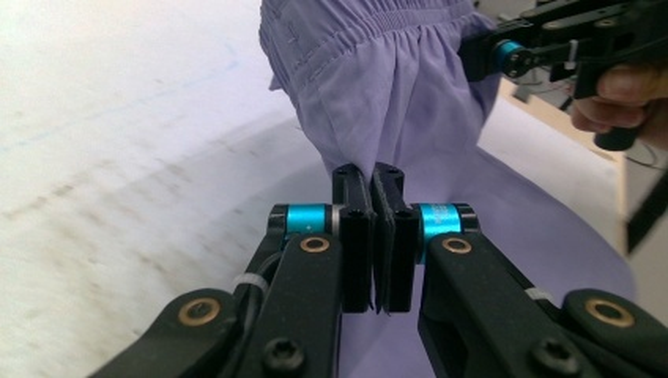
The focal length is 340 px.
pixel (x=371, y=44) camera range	136 millimeters.
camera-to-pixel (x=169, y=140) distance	198 millimeters.
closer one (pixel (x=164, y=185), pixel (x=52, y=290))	Pixel (x=52, y=290).
